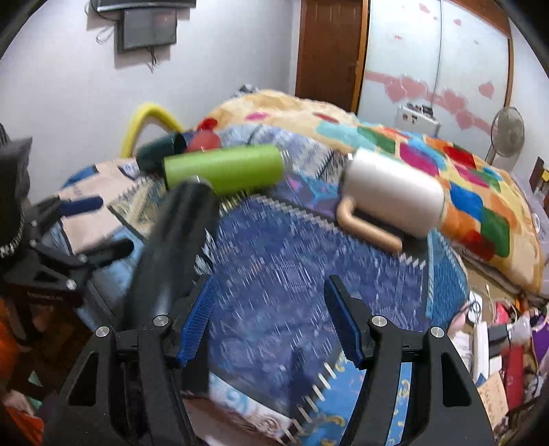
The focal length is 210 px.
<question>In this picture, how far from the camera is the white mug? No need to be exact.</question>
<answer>The white mug sits about 220 mm away.</answer>
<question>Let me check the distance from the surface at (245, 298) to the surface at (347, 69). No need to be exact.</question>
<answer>Close to 2819 mm.</answer>
